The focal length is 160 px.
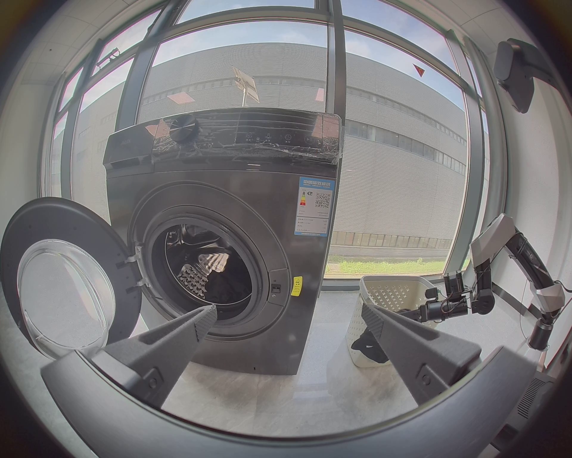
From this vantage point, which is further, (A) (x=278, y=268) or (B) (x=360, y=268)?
(B) (x=360, y=268)

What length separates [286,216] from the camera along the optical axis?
0.952 feet

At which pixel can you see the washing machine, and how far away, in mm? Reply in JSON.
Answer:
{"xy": [239, 239], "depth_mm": 310}

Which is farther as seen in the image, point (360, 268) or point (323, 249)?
point (360, 268)

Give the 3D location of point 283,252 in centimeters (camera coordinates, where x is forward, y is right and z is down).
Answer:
(31.5, -0.5, 4.9)

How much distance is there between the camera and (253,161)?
25.7cm

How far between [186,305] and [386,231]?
1177 mm

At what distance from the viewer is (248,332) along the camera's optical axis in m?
0.39

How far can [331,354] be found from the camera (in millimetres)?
578

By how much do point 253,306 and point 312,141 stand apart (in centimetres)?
38.5

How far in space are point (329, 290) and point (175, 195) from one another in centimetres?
108.0

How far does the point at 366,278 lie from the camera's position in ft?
2.02

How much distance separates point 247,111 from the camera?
0.780ft

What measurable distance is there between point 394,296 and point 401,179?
29.10 inches

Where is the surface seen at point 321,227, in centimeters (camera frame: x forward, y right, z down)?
(29.9, 7.0, -0.1)

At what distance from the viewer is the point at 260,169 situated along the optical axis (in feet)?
0.87

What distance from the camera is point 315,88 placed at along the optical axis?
0.74m

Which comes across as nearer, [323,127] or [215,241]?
[323,127]
